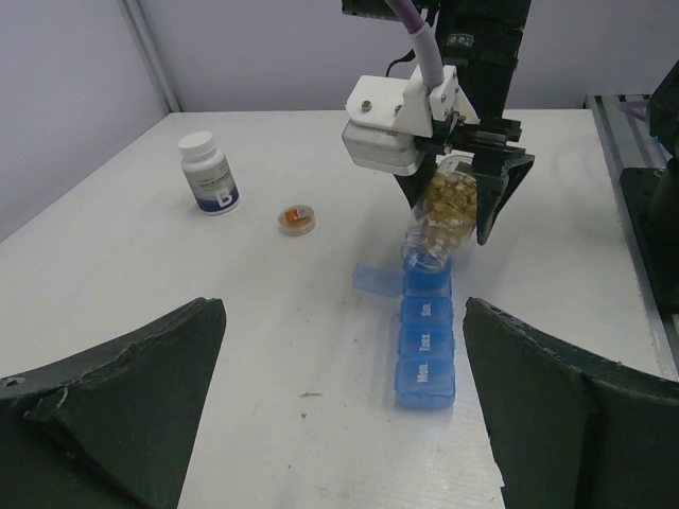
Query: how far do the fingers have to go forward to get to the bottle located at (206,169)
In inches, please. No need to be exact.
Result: approximately 11 inches
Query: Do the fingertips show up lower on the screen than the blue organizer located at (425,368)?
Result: nope
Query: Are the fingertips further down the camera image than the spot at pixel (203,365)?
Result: nope
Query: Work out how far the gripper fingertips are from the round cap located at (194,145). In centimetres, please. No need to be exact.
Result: approximately 36 centimetres
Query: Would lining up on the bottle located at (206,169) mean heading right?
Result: nope
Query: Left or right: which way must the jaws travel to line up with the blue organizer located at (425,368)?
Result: right
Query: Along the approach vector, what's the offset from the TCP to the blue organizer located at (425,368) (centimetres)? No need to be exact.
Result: approximately 4 centimetres
